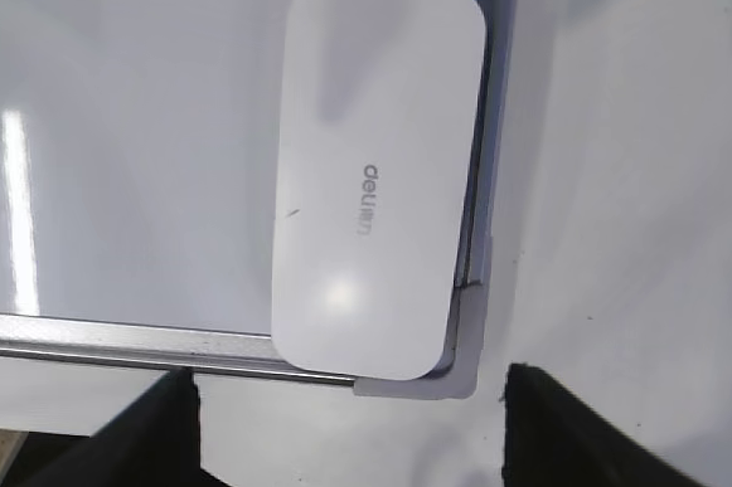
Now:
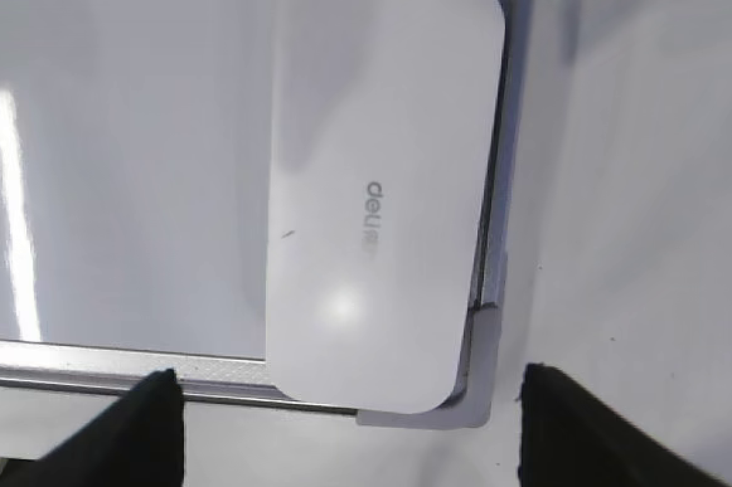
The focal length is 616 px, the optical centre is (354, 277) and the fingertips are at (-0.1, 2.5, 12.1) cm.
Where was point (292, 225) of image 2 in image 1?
[297, 204]
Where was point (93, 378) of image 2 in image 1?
[112, 351]
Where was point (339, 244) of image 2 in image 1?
[338, 222]
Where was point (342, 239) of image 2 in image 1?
[341, 218]
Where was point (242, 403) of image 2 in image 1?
[248, 375]
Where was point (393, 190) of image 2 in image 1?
[387, 172]
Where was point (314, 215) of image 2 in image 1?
[316, 195]
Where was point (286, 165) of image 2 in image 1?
[292, 149]
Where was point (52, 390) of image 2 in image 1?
[73, 362]
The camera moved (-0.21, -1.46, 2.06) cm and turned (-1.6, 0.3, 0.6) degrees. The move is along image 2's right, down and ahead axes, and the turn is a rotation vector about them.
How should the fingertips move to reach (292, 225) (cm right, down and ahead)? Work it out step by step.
Same point in image 1: (297, 204)
Lens distortion: small
With the camera's turn undone = (297, 204) rotated by (1.6, -0.3, -0.6) degrees = (293, 187)
Parallax in y = 187 − 225 = -38 px
Pixels from centre = 187 − 277 = -90 px
Depth = (focal length × move down − pixels from centre × move ahead) ÷ parallax = (616 × (-1.46) − (-90) × 2.06) ÷ (-38) = (-899.36 − (-185.4)) ÷ (-38) = -713.96 ÷ (-38) = 18.8 cm
Right of the camera = (x − centre x) × depth ÷ focal length = (292 − 354) × 18.8 ÷ 616 = -1.9 cm
Down from the camera = (y − centre y) × depth ÷ focal length = (225 − 277) × 18.8 ÷ 616 = -1.6 cm
From the fingertips = (right, down, depth) − fingertips = (-1.9, -1.6, 18.8) − (-0.1, 2.5, 12.1) = (-1.8, -4.1, 6.7) cm
Between the fingers? no
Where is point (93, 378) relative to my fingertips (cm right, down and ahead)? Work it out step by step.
Same point in image 1: (112, 351)
Lens distortion: small
With the camera's turn undone = (112, 351) rotated by (1.6, -0.3, -0.6) degrees = (110, 336)
Parallax in y = 336 − 378 = -42 px
Pixels from centre = 336 − 277 = 59 px
Depth = (focal length × move down − pixels from centre × move ahead) ÷ parallax = (616 × (-1.46) − 59 × 2.06) ÷ (-42) = (-899.36 − 121.54) ÷ (-42) = -1020.9 ÷ (-42) = 24.3 cm
Right of the camera = (x − centre x) × depth ÷ focal length = (93 − 354) × 24.3 ÷ 616 = -10.3 cm
Down from the camera = (y − centre y) × depth ÷ focal length = (378 − 277) × 24.3 ÷ 616 = 4.0 cm
From the fingertips = (right, down, depth) − fingertips = (-10.3, 4.0, 24.3) − (-0.1, 2.5, 12.1) = (-10.2, 1.5, 12.2) cm
Between the fingers? no
